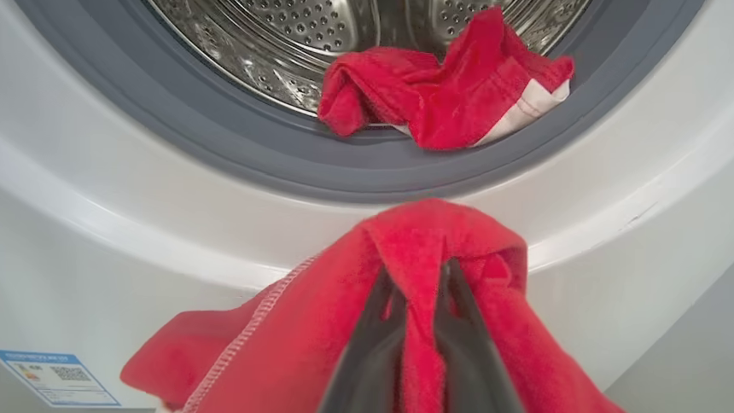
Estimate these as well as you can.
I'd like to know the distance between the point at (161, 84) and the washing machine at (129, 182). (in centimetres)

In the real scene, the point at (161, 84) and the washing machine at (129, 182) are separated by 6.7 centimetres, point to point.

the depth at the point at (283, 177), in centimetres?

Relative to the camera, the point at (283, 177) sits at a depth of 25.1 centimetres.

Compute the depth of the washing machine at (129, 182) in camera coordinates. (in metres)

From the lens, the washing machine at (129, 182) is about 0.250 metres away.

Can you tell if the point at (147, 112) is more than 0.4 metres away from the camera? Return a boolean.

False

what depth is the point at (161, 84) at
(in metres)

From where the picture was taken, the point at (161, 84) is about 0.214 metres away.

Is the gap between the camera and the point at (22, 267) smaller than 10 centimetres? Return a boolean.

False

